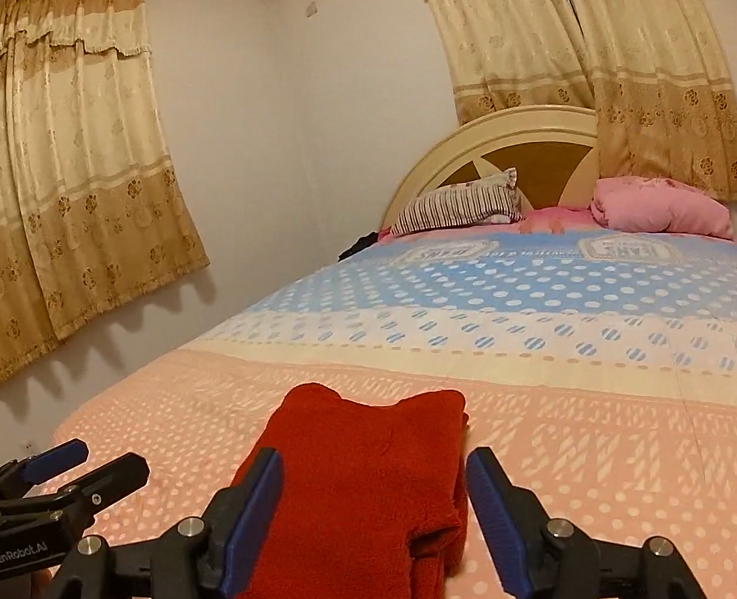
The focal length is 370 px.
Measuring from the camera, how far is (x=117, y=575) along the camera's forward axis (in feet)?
0.19

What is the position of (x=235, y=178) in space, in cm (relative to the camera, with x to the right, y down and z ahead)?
(-79.3, -75.3, 207.1)

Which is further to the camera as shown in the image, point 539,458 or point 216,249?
point 216,249

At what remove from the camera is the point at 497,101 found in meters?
1.72

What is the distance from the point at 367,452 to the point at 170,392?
1.621 ft

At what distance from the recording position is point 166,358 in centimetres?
81.9

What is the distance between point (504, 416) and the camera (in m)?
0.36

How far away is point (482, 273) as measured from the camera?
2.900 feet

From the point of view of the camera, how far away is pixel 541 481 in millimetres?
258

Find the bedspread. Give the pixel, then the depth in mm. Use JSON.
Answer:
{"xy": [639, 425], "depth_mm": 282}

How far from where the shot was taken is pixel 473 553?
212mm

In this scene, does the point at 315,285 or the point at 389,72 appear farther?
the point at 389,72

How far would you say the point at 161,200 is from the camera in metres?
1.64

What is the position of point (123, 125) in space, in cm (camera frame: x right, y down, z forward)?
(-121.9, -93.9, 143.2)

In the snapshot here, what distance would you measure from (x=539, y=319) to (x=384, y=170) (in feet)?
6.29

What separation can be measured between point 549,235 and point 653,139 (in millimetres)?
964

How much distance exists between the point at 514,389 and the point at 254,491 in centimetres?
36.6

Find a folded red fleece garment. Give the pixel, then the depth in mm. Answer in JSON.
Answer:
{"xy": [363, 503], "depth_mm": 215}

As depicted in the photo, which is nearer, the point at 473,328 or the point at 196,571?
the point at 196,571
